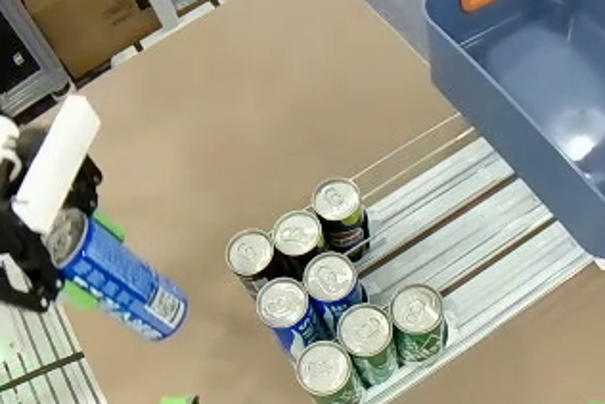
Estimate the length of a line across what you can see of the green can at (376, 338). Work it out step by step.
Actual size ≈ 4.5 cm
Edges: (351, 354), (392, 329)
Apparent size = sqrt((392 - 351)^2 + (354 - 329)^2) = 48 px
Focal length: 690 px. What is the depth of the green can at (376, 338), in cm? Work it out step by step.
Distance from the camera = focal length * actual size / apparent size = 690 * 4.5 / 48 = 64.7 cm
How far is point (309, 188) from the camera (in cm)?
87.8
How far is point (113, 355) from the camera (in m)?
0.803
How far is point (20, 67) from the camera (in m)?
1.991
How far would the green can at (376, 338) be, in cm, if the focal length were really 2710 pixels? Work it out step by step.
Distance from the camera = focal length * actual size / apparent size = 2710 * 4.5 / 48 = 254.1 cm
